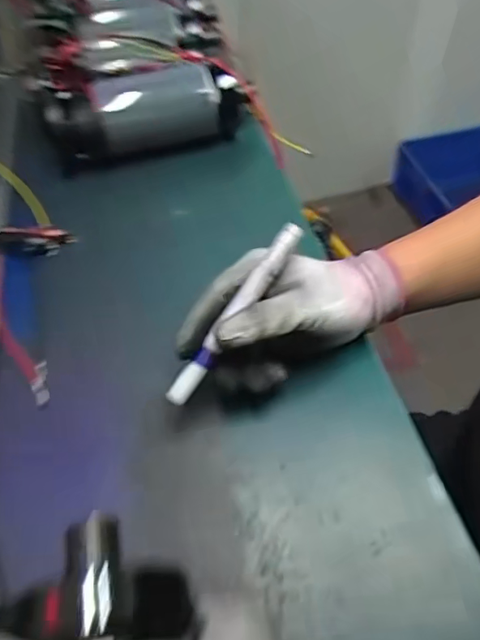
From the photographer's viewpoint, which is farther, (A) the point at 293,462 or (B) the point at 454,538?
(A) the point at 293,462

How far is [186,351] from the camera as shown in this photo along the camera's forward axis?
331 mm

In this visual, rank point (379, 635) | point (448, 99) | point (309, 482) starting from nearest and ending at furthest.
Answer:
point (379, 635) < point (309, 482) < point (448, 99)

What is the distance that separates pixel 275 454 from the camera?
35.0 cm

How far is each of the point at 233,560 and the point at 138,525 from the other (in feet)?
0.211

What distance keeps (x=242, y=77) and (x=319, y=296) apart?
32.9cm

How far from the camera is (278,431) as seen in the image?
35.8 centimetres

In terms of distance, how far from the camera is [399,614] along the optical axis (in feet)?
0.942

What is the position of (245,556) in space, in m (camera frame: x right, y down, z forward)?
(0.003, 0.145, 0.312)

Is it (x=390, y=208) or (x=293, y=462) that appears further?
(x=390, y=208)

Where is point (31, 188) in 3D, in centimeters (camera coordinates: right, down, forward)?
(-23.0, -14.5, 55.1)

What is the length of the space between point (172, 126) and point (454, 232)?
0.340 m

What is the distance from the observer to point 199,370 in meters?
0.337

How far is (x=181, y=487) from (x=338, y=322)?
0.155m

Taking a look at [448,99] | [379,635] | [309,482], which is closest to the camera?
[379,635]

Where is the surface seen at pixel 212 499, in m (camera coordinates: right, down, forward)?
(-0.018, 0.119, 0.335)

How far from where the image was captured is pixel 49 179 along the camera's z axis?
0.562 metres

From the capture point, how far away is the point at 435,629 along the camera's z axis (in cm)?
28.2

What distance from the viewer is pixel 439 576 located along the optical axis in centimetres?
29.7

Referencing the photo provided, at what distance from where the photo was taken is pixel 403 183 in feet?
5.439

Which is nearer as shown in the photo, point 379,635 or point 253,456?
point 379,635

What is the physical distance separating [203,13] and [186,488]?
643mm

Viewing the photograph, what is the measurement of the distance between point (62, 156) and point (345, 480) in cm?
45.2
